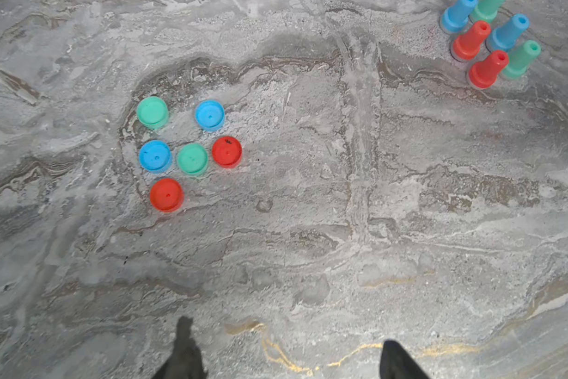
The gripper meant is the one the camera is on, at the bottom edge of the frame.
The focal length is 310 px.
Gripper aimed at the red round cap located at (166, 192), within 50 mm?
No
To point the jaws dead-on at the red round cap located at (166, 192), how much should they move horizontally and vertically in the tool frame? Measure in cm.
You'd move 10.3 cm left and 3.5 cm down.
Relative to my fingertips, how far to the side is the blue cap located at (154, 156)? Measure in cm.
Best guess: 11.6 cm left.
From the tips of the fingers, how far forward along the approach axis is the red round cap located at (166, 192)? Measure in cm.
That'd be 16.4 cm.
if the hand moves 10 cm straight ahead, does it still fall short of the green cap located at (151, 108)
Yes
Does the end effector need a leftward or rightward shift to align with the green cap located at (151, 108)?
Left.
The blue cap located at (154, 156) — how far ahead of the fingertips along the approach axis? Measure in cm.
18.5 cm forward.
